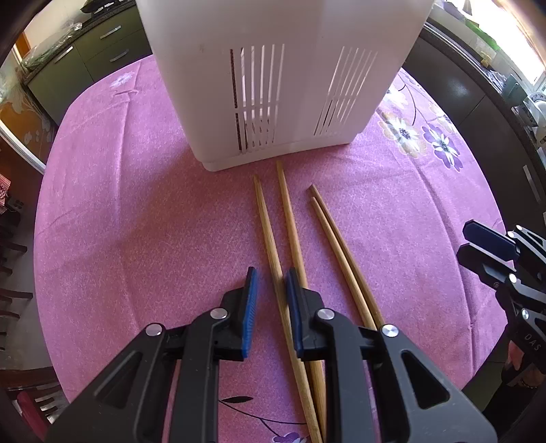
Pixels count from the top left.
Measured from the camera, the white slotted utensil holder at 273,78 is 0.082 meters away.
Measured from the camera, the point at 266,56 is 0.068 meters away.
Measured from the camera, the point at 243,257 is 0.133 meters away.
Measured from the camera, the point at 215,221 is 0.139 meters away.
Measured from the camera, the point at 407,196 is 0.155 meters away.
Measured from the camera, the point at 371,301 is 0.125 meters away.
